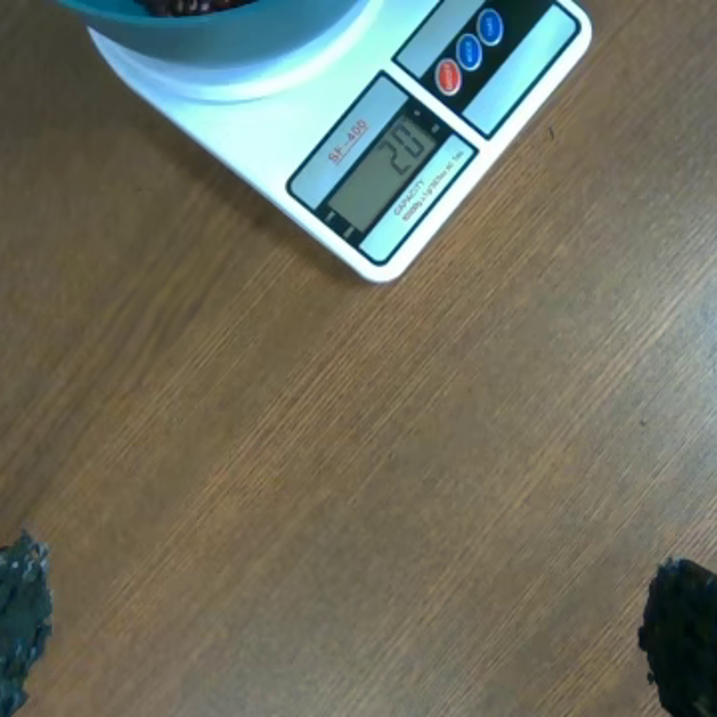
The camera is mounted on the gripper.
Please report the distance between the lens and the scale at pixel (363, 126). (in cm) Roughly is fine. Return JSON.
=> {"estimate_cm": 28}
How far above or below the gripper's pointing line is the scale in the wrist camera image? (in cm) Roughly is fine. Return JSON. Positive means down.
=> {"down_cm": -4}
